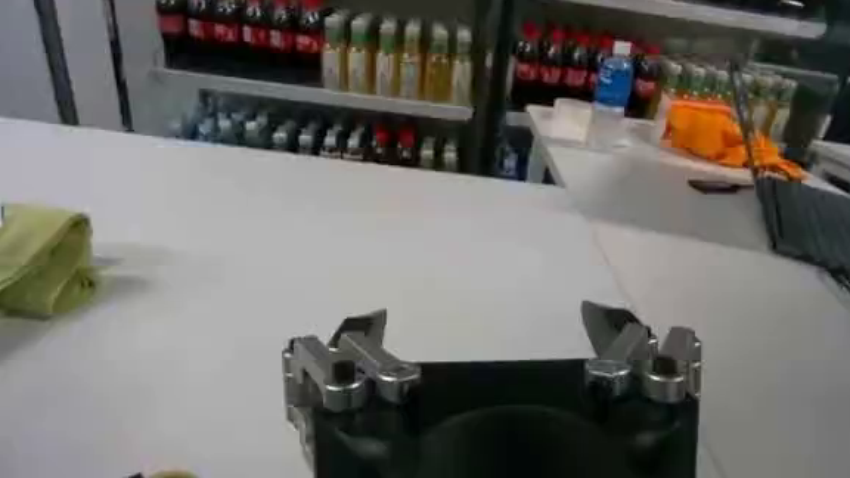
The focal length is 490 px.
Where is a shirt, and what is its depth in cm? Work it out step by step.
Location: (43, 260)
Edges: (48, 207), (48, 316)
Apparent span = 316 − 207 = 109 px
Real span ≈ 8.1 cm
Distance = focal length × real span ÷ apparent span = 490 × 8.1 ÷ 109 = 36.4 cm
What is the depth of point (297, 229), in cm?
51.5
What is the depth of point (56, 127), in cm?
67.8
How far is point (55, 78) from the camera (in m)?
1.870
